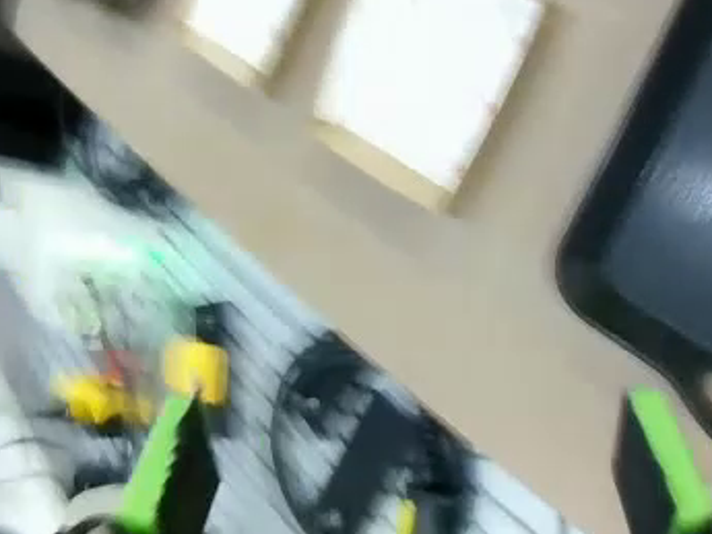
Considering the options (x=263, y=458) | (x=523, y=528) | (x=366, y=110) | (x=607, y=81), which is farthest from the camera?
(x=263, y=458)

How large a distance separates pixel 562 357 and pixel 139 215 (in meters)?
0.64

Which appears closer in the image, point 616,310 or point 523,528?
point 616,310

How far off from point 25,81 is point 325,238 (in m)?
1.28

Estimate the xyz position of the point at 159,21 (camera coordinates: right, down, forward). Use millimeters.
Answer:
(-191, -233, 676)

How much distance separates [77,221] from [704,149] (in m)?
0.74

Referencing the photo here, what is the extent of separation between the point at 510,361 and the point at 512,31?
0.654 feet

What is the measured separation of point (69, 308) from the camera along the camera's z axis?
0.90m

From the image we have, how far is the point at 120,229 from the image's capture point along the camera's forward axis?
3.001ft

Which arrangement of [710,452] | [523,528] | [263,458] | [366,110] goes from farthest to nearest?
[263,458] > [523,528] > [366,110] > [710,452]

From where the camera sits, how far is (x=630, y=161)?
1.233 feet

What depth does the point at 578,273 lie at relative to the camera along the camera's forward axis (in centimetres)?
38.5

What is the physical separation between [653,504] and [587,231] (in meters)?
0.29

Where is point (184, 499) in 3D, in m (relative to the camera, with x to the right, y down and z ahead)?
(-0.031, 0.042, 0.127)

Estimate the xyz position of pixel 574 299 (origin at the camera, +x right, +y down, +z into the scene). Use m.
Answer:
(0.113, 0.018, 0.378)

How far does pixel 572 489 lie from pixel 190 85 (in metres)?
0.46

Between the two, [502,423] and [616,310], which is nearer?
[616,310]

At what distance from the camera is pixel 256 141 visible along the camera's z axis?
0.58 m

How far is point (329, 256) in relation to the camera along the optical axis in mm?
523

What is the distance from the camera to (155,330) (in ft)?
2.88

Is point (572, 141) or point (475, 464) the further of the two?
point (475, 464)

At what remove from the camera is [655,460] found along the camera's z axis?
0.373 feet

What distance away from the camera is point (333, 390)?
27.27 inches
